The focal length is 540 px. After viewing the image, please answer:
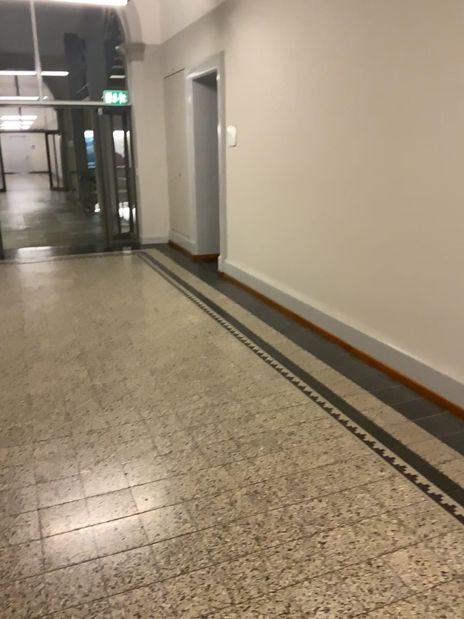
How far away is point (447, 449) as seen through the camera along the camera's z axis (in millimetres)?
2757

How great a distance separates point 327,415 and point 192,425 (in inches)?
30.5

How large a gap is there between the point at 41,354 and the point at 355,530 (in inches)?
107

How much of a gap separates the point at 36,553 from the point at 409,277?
262 cm

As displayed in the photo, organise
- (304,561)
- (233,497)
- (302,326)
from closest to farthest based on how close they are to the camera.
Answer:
(304,561)
(233,497)
(302,326)

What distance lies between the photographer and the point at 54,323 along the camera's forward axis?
4713 mm

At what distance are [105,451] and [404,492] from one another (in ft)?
4.78

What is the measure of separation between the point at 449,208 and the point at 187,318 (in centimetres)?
250

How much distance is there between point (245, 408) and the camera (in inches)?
127

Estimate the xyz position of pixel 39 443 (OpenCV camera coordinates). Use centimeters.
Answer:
(-101, 70, 285)

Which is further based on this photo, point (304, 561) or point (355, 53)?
point (355, 53)

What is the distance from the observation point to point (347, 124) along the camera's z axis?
3949 mm

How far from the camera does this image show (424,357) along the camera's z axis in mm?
3455

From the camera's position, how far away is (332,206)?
4270mm

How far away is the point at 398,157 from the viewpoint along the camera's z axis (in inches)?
136

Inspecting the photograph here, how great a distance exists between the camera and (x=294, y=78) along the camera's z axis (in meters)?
4.61

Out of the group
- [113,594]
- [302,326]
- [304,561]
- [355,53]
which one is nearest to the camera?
[113,594]

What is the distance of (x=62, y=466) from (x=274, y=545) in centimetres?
113

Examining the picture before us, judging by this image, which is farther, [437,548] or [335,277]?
[335,277]

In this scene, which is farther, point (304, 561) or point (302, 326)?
point (302, 326)

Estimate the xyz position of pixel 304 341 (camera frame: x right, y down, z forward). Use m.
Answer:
(0.57, 0.25, 4.26)

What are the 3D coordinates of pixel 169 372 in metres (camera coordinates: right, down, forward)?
(-0.43, 0.43, 3.74)

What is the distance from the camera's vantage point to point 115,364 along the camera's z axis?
12.7ft
